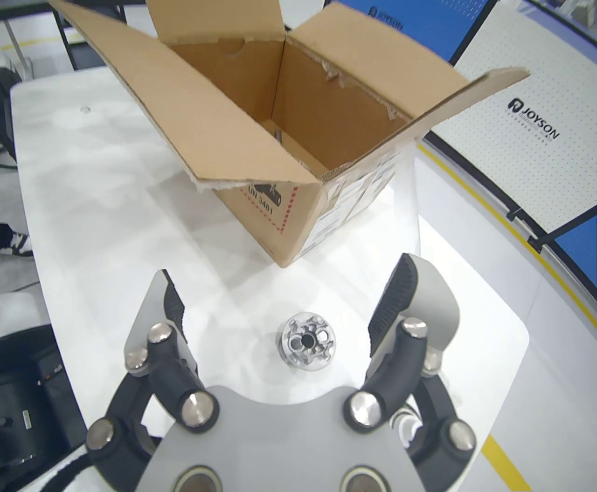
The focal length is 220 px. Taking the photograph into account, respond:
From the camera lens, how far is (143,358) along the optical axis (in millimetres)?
77

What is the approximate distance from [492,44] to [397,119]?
2042mm

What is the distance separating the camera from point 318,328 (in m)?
0.238

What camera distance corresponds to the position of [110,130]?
1.283 feet

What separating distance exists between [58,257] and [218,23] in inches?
15.45

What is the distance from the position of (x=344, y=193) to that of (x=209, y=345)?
0.230m

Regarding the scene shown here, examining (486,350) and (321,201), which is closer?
(321,201)

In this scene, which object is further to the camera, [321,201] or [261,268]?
[261,268]

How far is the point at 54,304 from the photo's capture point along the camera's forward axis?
0.241m

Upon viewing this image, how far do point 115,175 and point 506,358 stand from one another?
676mm

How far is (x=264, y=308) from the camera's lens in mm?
289

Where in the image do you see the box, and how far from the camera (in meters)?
(299, 219), 0.241 meters

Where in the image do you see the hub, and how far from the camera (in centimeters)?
[307,341], 23.1 centimeters

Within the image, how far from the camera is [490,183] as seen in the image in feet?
5.616

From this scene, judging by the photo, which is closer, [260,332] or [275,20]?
[260,332]

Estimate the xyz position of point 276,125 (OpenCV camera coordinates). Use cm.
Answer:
(-3.3, -27.6, 49.8)

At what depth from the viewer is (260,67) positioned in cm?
38.8

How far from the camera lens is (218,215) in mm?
347

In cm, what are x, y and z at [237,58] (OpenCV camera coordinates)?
(-8.8, -31.0, 34.9)
